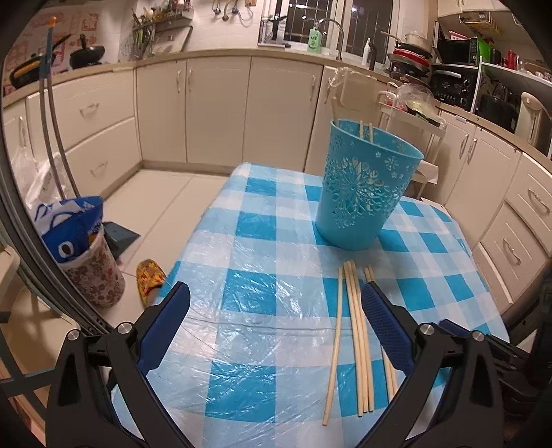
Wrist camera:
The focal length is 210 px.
**How do the blue cut-out plastic bin at <362, 188> and the slipper at <148, 276> compare, which is closer to the camera?**
The blue cut-out plastic bin is in front.

**Could you figure out which of the spot at <223, 180> and the spot at <227, 86> is farther away?**
The spot at <223, 180> lies farther out.

**Which one's further back, the spot at <142, 164> or the spot at <391, 281>?**
It would be the spot at <142, 164>.

**Pick the farther one: the spot at <398, 236> or the spot at <191, 191>.**
The spot at <191, 191> is further away.

**The spot at <278, 112> is how far from the camera?**
Looks like 103.4 cm.

**What is the Euclidean distance between the spot at <191, 191> and the blue cut-out plastic bin at <362, 188>?**
They're about 109.0 cm apart.

